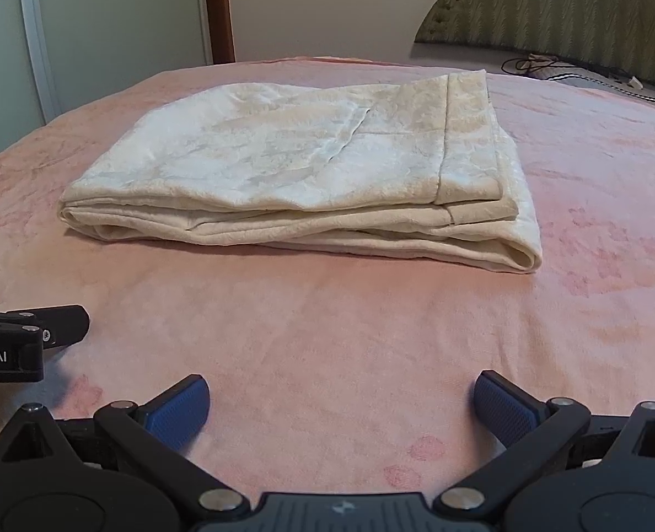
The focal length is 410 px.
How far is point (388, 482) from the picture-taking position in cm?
10.9

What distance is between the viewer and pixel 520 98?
1.571ft

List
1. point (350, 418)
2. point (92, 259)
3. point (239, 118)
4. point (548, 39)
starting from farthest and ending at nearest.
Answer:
point (548, 39)
point (239, 118)
point (92, 259)
point (350, 418)

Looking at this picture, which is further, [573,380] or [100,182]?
[100,182]

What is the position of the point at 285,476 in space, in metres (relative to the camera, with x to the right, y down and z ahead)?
(-0.013, 0.063, 0.112)

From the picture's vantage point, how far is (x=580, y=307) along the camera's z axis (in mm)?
162

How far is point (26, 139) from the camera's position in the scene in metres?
0.445

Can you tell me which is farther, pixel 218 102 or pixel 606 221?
pixel 218 102

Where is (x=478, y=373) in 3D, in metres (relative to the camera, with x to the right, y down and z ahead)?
(0.055, 0.039, 0.140)

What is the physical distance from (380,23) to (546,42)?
1.894 feet

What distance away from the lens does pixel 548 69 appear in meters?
0.946

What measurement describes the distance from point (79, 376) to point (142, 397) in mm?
36

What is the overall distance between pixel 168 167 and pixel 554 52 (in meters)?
1.358

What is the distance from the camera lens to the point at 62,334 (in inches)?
5.90

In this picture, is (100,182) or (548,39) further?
(548,39)

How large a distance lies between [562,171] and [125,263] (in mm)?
320

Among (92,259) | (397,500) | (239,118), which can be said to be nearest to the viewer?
(397,500)

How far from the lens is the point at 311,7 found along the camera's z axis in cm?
130.7

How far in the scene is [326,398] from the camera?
136 mm

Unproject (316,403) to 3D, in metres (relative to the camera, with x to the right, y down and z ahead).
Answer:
(-0.004, 0.047, 0.135)

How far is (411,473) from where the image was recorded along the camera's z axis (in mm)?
111

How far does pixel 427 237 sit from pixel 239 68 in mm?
596

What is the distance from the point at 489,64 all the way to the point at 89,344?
1.429 meters
